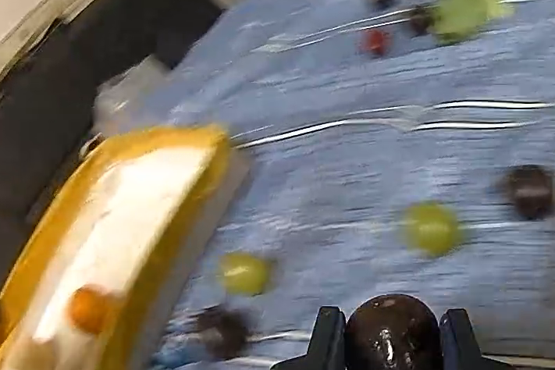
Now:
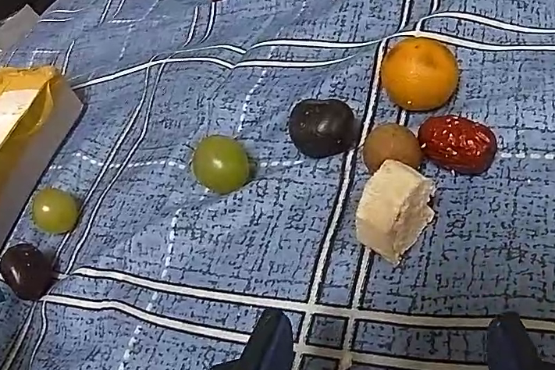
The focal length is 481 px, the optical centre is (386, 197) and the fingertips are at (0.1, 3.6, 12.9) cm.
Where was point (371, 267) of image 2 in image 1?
out of view
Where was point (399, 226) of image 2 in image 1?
out of view
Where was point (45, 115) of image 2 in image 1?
[220, 176]
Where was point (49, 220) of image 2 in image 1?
[238, 282]
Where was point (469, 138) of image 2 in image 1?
out of view
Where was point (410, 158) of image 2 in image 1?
out of view
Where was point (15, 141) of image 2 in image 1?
[193, 202]
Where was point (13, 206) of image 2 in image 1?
[186, 266]
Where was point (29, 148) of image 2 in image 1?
[205, 209]
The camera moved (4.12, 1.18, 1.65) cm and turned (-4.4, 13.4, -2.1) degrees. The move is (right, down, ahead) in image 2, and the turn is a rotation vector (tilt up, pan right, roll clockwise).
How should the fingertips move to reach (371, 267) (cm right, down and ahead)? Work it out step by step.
In image 1: out of view, so can't triangulate
Depth ≈ 16.5 cm
Right of the camera = (x - centre x) × depth / focal length = (371 - 386) × 16.5 / 481 = -0.5 cm
Down from the camera = (y - centre y) × depth / focal length = (267 - 197) × 16.5 / 481 = 2.4 cm
Offset = (right, down, depth) - fingertips = (-0.5, 2.4, 16.5) - (0.1, 3.6, 12.9) = (-0.6, -1.2, 3.6) cm
Between the fingers? no
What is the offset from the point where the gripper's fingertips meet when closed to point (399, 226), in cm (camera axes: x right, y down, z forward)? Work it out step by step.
In image 1: out of view, so can't triangulate
Depth ≈ 15.1 cm
Right of the camera = (x - centre x) × depth / focal length = (399 - 386) × 15.1 / 481 = 0.4 cm
Down from the camera = (y - centre y) × depth / focal length = (226 - 197) × 15.1 / 481 = 0.9 cm
Offset = (right, down, depth) - fingertips = (0.4, 0.9, 15.1) - (0.1, 3.6, 12.9) = (0.3, -2.7, 2.2) cm
Between the fingers? no
